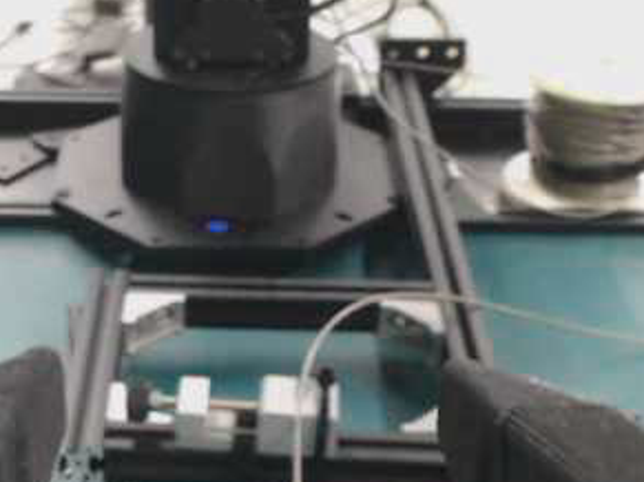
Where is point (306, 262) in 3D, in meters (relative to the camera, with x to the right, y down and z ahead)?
(-0.008, 0.011, 0.755)

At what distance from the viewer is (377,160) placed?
84.2 cm

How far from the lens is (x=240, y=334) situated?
0.699 m

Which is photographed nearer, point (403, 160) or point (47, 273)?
point (47, 273)

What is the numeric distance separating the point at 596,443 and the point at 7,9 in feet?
3.427

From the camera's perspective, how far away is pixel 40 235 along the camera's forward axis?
788mm

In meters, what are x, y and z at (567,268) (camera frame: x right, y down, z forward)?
(0.134, 0.015, 0.781)

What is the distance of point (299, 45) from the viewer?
2.439ft

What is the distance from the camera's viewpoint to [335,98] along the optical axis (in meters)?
0.778

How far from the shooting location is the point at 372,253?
2.550 feet

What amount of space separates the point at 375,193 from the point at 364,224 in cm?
3.3

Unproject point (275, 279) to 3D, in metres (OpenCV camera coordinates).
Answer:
(-0.023, 0.019, 0.686)

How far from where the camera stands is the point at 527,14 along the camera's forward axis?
1134 millimetres

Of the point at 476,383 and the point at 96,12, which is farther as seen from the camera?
the point at 96,12

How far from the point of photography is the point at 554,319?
2.383 feet

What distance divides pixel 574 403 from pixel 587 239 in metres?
0.684

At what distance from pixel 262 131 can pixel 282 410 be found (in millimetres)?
226

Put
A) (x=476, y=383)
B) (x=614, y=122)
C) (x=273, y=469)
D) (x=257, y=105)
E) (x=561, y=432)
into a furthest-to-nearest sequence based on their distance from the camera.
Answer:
(x=614, y=122), (x=257, y=105), (x=273, y=469), (x=476, y=383), (x=561, y=432)

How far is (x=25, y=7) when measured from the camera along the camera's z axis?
3.674 ft

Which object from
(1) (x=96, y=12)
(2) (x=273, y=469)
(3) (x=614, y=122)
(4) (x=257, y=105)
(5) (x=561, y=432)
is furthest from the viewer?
(1) (x=96, y=12)

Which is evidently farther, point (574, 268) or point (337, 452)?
point (574, 268)

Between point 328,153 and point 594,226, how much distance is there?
0.161 meters

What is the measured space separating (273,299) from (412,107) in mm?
269
